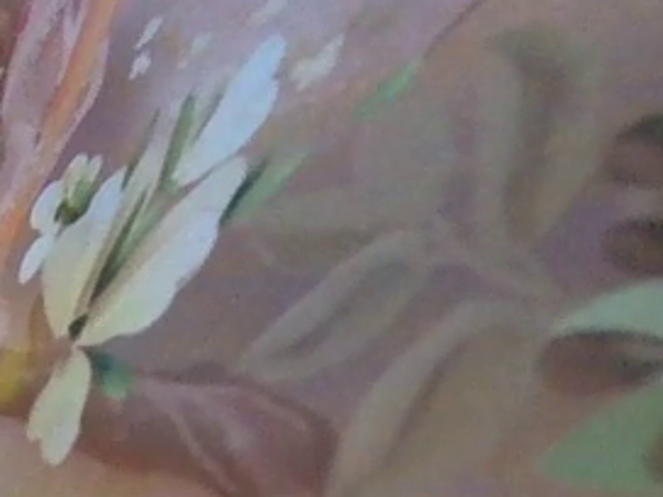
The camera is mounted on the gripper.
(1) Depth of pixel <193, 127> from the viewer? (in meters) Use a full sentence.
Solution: The range from the camera to pixel <193, 127> is 0.07 meters.
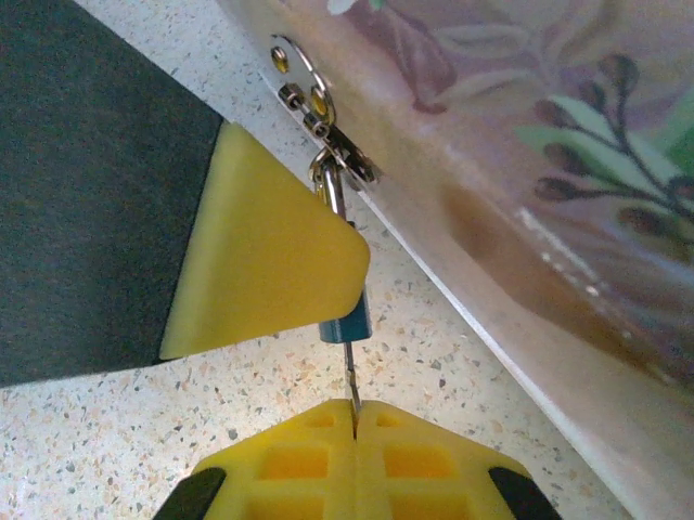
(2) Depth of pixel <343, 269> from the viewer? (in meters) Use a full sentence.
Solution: The range from the camera to pixel <343, 269> is 0.08 meters.
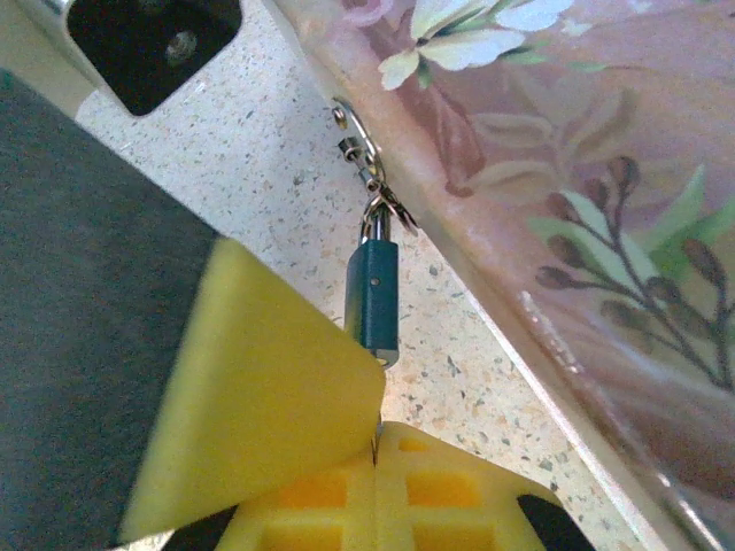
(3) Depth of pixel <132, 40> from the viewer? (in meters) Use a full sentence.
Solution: The range from the camera to pixel <132, 40> is 0.10 meters.
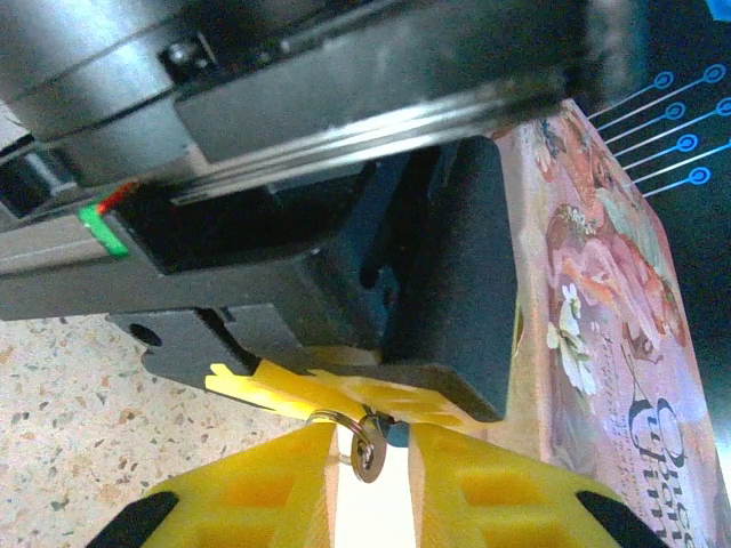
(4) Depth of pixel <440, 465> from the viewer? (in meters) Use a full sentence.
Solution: The range from the camera to pixel <440, 465> is 0.07 meters.
